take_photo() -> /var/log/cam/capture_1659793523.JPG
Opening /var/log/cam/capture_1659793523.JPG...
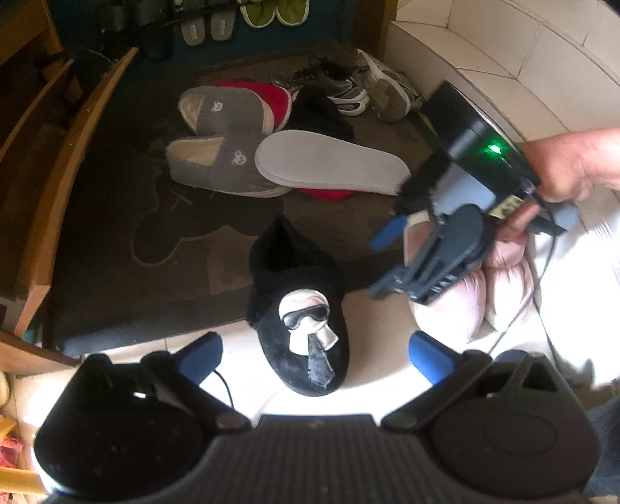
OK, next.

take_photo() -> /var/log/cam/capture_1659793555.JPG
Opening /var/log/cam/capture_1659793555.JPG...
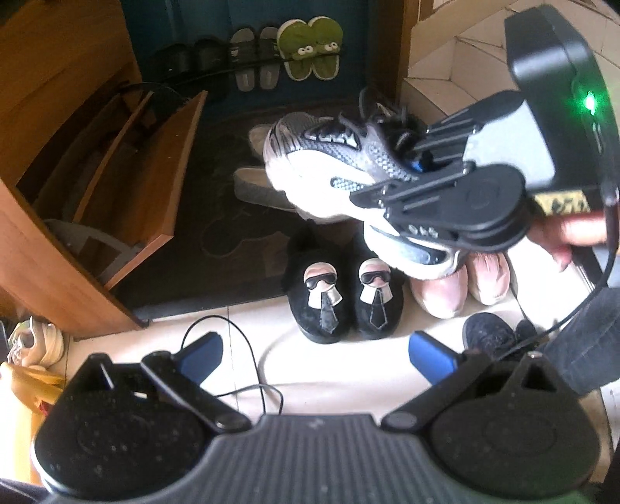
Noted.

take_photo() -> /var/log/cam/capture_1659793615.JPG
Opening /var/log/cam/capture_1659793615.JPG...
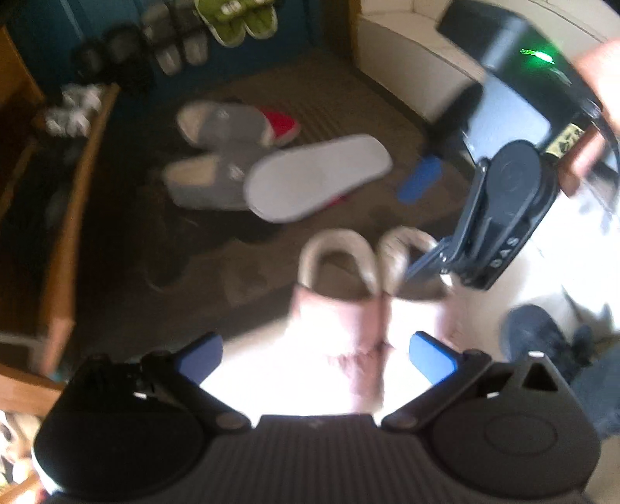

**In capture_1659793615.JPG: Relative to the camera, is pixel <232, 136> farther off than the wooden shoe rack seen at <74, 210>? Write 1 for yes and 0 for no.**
1

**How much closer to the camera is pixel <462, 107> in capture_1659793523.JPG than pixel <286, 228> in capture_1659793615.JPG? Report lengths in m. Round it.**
0.32 meters

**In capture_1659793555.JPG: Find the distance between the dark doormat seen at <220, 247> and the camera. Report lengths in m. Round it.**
0.63 meters

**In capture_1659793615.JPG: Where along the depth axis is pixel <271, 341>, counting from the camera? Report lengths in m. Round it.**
0.39 meters

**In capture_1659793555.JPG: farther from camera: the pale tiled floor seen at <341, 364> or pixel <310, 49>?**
Pixel <310, 49>

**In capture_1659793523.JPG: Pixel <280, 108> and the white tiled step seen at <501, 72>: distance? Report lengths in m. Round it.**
0.50 meters

